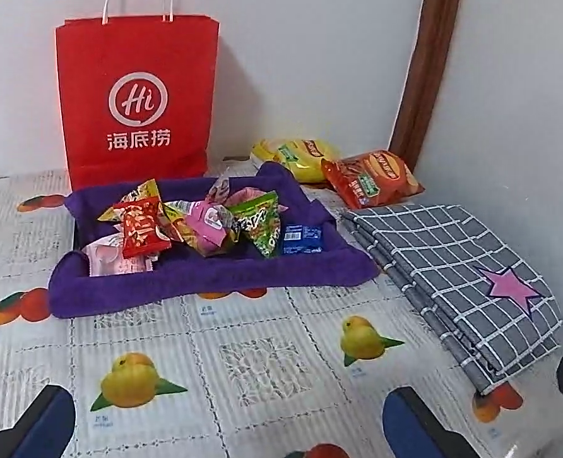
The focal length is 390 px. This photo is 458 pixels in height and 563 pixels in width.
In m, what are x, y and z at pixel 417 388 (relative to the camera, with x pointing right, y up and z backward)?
(0.145, -0.158, -0.359)

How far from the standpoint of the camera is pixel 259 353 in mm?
366

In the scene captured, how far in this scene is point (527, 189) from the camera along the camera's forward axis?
0.600m

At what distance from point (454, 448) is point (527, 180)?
67.7 cm

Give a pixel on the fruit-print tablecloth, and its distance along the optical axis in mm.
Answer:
[210, 410], 300 mm

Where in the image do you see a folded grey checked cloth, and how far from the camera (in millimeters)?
(456, 271), 510 millimeters

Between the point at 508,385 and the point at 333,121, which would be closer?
the point at 508,385

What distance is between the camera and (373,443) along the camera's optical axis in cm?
30.2

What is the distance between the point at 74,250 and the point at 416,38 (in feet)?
2.561

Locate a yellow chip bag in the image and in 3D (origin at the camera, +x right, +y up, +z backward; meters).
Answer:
(292, 155), at (0.021, 0.129, -0.673)

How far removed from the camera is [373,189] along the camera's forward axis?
0.650 metres

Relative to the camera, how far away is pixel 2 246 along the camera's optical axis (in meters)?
0.420

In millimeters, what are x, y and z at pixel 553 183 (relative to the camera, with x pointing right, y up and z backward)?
(469, 94, -546)

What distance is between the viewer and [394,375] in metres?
0.368

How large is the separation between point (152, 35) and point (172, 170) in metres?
0.222

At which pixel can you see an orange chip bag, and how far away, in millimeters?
[371,177], 661 millimeters

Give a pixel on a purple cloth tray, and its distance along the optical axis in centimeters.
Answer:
(210,278), 41.4 centimeters

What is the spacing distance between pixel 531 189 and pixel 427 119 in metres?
0.304

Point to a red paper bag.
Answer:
[137,95]

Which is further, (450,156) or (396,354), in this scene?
(450,156)

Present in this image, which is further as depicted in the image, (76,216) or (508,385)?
(76,216)

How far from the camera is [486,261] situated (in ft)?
1.830

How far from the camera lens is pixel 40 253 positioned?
424 millimetres
